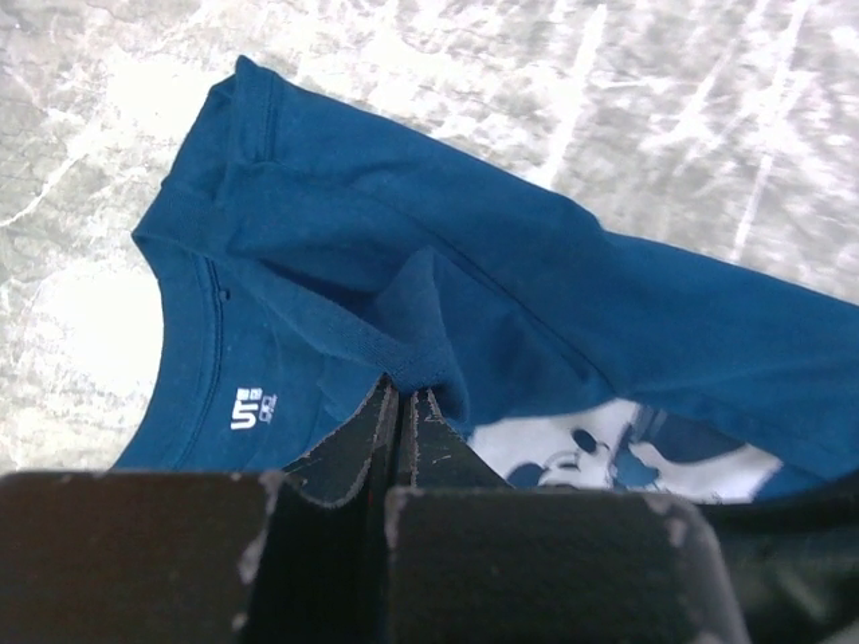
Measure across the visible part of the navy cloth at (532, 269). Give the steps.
Physical span ≈ 29.3 cm
Endpoints: (149, 263), (761, 273)
Span in the image = √((761 − 149)² + (273 − 263)²) = 612 px
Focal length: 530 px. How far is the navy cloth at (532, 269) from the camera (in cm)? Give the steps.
Distance from the camera = focal length × physical span ÷ span in the image = 530 × 29.3 ÷ 612 = 25.4 cm
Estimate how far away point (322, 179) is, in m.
0.226
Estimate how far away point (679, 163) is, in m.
0.258
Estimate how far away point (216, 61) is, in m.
0.221
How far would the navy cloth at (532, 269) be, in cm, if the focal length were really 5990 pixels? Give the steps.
Distance from the camera = focal length × physical span ÷ span in the image = 5990 × 29.3 ÷ 612 = 286.8 cm
